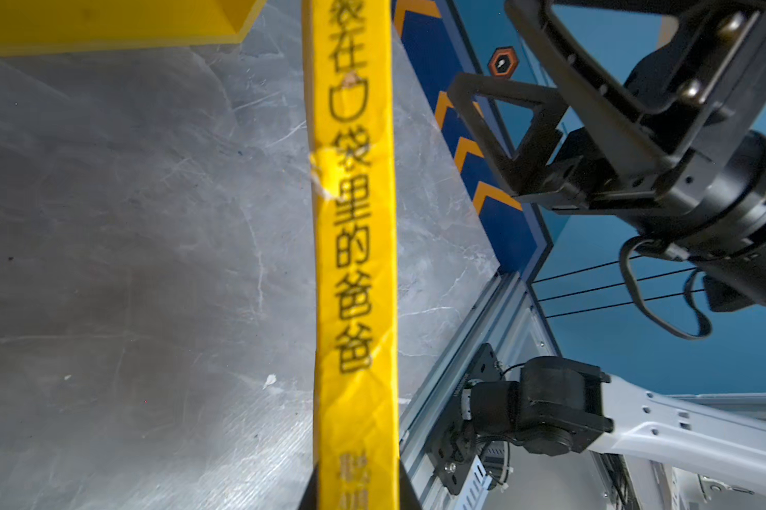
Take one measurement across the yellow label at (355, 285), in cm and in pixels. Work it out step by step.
Physical size ≈ 1.5 cm
Opposite edges: (317, 286), (396, 285)
Apparent size = sqrt((396 - 317)^2 + (286 - 285)^2) = 79 px
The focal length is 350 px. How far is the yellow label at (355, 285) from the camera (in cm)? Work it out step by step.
Distance from the camera = focal length * physical size / apparent size = 350 * 1.5 / 79 = 6.6 cm
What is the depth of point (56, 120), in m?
0.220
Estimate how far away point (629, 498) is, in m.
0.776
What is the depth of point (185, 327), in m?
0.244
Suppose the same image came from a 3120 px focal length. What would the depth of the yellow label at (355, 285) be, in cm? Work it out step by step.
Distance from the camera = focal length * physical size / apparent size = 3120 * 1.5 / 79 = 59.2 cm
